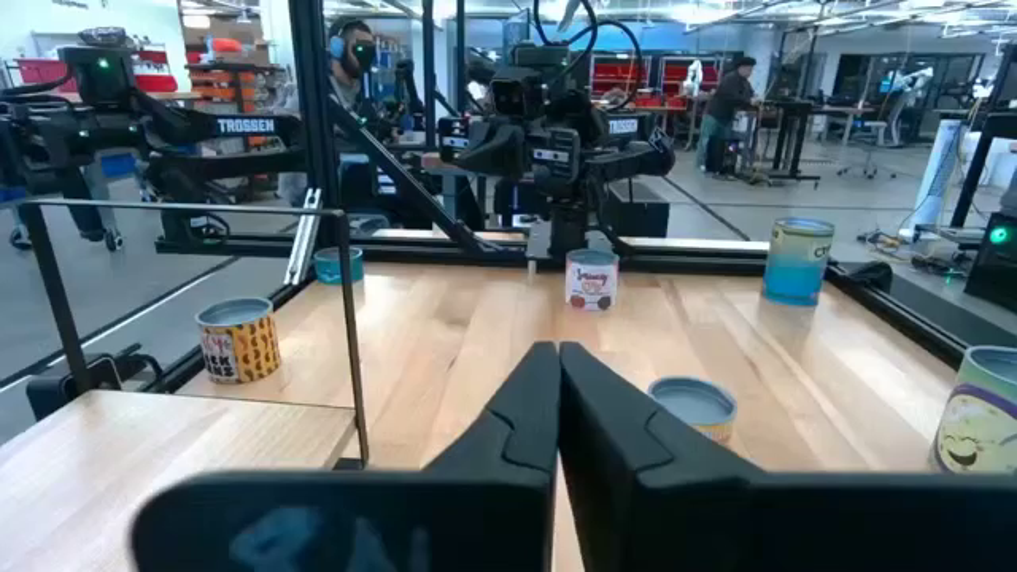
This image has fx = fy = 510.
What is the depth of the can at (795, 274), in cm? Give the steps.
Physical span ~ 10.5 cm
Opposite edges: (790, 304), (805, 220)
Span in pixels = sqrt((805 - 790)**2 + (304 - 220)**2) = 85 px
Distance from the camera = focal length * physical span / span in pixels = 510 * 10.5 / 85 = 63.0 cm
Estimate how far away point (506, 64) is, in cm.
60.7
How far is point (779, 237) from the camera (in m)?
0.631
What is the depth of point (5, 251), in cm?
226.4
